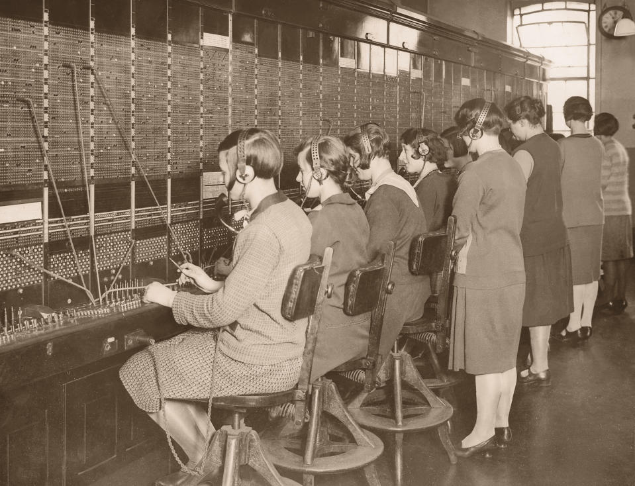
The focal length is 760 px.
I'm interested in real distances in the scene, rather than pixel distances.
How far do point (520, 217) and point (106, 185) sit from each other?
1.69m

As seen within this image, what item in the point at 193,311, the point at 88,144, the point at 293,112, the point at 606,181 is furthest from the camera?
the point at 606,181

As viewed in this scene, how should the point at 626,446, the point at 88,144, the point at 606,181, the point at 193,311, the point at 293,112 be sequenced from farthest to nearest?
the point at 606,181 → the point at 293,112 → the point at 626,446 → the point at 88,144 → the point at 193,311

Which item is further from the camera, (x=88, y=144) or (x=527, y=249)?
(x=527, y=249)

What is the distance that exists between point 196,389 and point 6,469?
0.72 meters

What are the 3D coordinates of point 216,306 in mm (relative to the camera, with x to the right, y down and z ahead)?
(-300, 188, 2246)

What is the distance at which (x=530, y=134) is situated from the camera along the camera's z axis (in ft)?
13.3

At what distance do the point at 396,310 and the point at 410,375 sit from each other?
29cm

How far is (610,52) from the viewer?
9789 millimetres

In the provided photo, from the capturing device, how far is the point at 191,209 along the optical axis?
3.37 metres

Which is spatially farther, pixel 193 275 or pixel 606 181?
pixel 606 181

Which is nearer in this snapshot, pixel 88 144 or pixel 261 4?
pixel 88 144

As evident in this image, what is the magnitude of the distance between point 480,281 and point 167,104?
1503 millimetres

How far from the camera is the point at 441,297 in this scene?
3.19 m

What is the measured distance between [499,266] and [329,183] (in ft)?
2.72

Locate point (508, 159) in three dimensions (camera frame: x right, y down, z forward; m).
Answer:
(0.80, -0.35, 3.17)

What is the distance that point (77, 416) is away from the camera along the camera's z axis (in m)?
2.76

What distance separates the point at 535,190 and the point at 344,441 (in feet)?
5.46

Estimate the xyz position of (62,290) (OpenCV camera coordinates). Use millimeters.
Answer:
(-913, 170, 2713)

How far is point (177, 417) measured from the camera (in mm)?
2434

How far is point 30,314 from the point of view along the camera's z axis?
94.0 inches

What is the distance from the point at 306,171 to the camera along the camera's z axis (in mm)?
2922

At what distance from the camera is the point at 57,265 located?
269 cm
